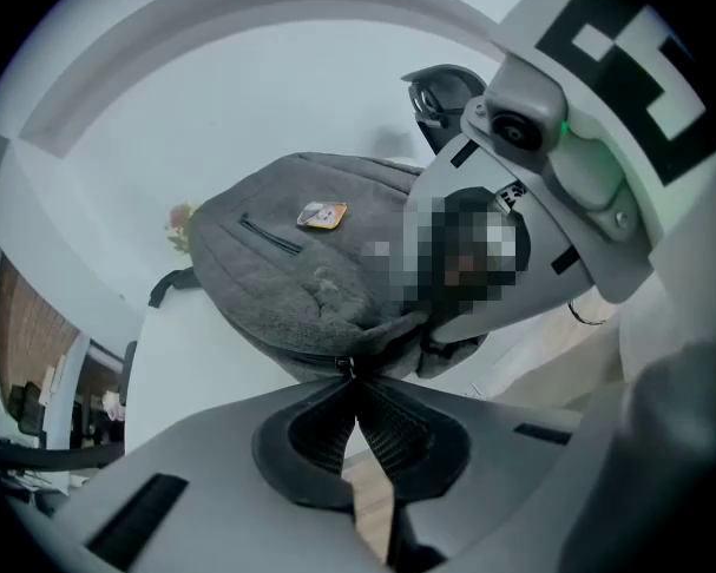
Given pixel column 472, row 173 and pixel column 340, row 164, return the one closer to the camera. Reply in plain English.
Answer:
Looks like pixel column 472, row 173.
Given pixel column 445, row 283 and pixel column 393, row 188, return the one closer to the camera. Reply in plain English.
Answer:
Looks like pixel column 445, row 283.
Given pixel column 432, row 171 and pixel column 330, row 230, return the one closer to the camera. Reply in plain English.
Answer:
Looks like pixel column 432, row 171.
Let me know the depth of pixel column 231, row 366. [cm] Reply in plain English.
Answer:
15.3 centimetres, roughly.
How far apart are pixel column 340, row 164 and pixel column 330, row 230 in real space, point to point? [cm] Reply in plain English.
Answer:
About 17.3 centimetres apart.
